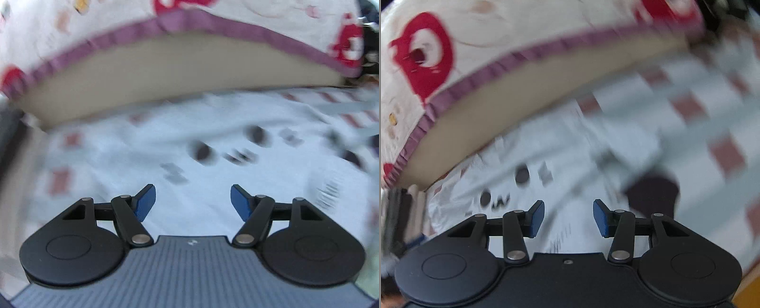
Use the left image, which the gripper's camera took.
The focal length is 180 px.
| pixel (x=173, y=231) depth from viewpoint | 22.4 centimetres |
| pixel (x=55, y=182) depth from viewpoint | 28.5 centimetres |
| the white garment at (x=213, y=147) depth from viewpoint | 33.0 centimetres |
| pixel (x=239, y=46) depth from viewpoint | 36.9 centimetres |
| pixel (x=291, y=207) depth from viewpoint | 8.6 centimetres |
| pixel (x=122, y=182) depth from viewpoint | 28.2 centimetres |
